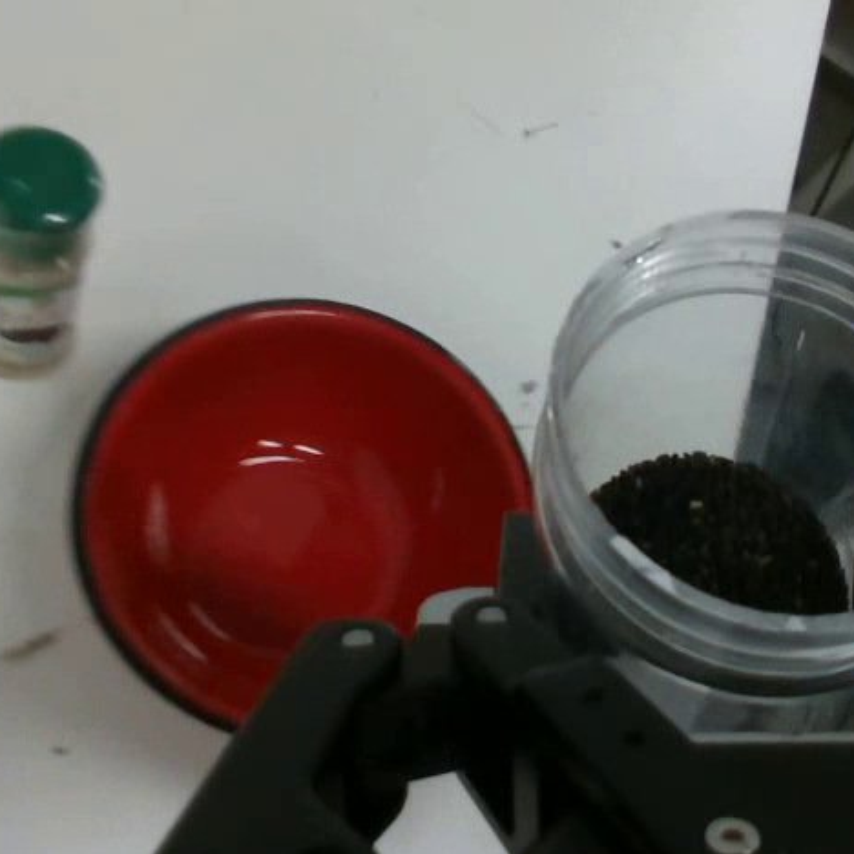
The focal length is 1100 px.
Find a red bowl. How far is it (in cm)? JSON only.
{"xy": [296, 466], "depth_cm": 42.3}
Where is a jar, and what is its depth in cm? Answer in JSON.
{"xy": [37, 187], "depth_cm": 32.0}
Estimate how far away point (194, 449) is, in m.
0.395
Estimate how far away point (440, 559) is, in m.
0.415
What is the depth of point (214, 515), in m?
0.406
